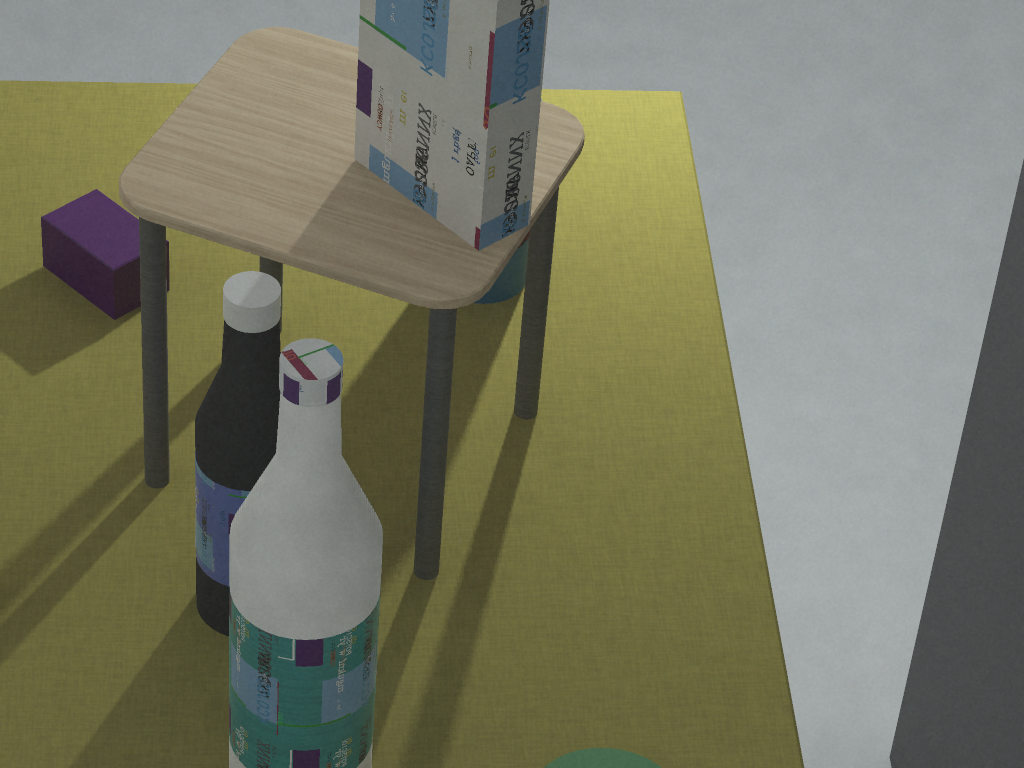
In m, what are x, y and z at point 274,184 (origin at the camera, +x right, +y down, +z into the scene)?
(-0.130, -0.110, 1.625)

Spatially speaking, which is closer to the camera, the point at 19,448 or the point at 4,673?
the point at 4,673

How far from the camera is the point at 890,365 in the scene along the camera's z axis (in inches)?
118.20

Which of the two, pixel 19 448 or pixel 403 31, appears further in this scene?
pixel 19 448

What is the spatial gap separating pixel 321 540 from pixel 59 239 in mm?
506

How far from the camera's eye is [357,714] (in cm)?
152.0

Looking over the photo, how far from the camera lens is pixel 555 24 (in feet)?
11.223

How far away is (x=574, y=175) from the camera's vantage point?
2012mm

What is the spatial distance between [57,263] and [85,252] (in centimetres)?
4.0

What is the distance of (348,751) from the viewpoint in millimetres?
1533

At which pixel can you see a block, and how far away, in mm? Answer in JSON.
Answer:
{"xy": [96, 252], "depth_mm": 1851}

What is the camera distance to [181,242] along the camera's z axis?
6.331 feet

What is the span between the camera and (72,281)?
6.176 feet

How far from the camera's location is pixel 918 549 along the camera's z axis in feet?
9.195

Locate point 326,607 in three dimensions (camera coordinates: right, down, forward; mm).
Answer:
(-91, 110, 1452)

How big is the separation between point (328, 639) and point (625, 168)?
0.641 meters

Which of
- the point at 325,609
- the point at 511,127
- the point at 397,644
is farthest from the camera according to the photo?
the point at 397,644

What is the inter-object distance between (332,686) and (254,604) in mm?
65
